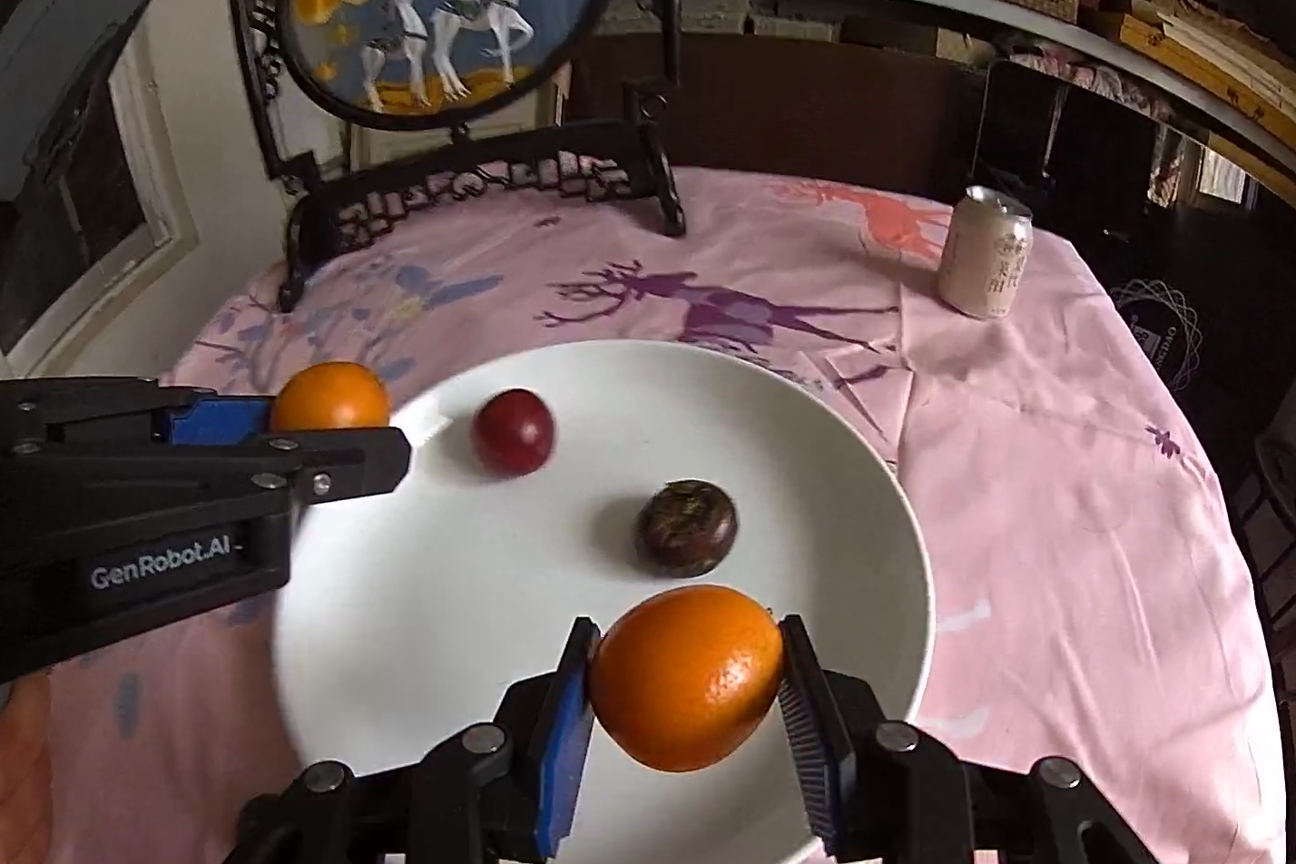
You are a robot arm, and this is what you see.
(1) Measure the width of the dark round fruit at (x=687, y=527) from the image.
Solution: 3.7 cm
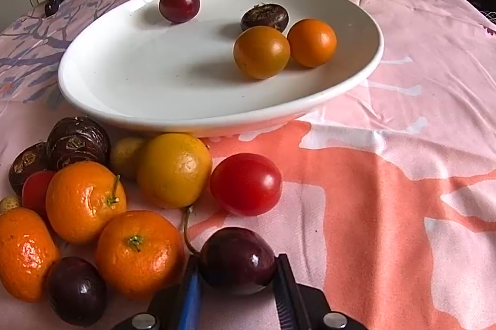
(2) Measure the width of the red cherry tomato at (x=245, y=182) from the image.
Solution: 3.2 cm
